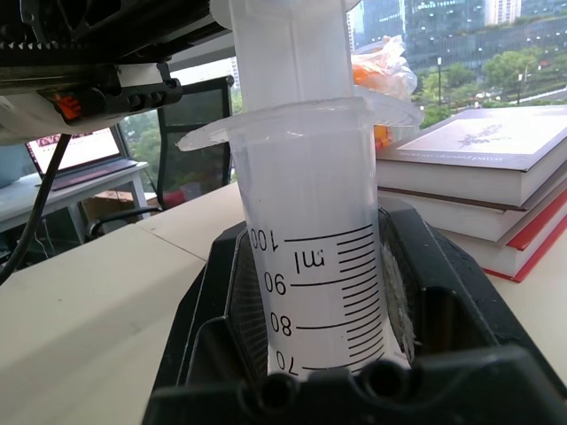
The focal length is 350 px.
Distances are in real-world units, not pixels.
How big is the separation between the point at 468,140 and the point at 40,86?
361 millimetres

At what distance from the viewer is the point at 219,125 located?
0.077 meters

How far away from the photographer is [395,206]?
0.278ft

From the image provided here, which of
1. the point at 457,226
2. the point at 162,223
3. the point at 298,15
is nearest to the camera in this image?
the point at 298,15

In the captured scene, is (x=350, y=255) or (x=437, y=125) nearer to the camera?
(x=350, y=255)

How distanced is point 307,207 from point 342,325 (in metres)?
0.029

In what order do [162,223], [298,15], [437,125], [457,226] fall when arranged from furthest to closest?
[162,223] > [437,125] > [457,226] > [298,15]

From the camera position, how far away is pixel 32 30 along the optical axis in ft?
0.340

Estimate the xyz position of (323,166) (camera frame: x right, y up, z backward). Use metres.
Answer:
(0.009, 0.009, -0.073)

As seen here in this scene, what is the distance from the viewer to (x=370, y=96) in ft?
0.244

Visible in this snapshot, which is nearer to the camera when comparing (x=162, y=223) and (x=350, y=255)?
(x=350, y=255)

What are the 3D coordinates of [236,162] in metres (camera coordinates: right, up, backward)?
(-0.010, 0.011, -0.080)

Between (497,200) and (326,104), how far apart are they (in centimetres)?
26.4

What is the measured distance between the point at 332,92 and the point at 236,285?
0.046 metres

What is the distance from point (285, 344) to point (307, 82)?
0.060m

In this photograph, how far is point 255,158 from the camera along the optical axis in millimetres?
76

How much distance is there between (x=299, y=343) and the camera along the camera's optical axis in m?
0.082

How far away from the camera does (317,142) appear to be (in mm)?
72

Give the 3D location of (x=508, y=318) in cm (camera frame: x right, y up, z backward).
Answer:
(4.2, -2.0, -6.4)

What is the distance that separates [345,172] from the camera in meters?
0.075

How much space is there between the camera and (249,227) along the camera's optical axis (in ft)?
0.272

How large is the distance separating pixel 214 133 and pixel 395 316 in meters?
0.058
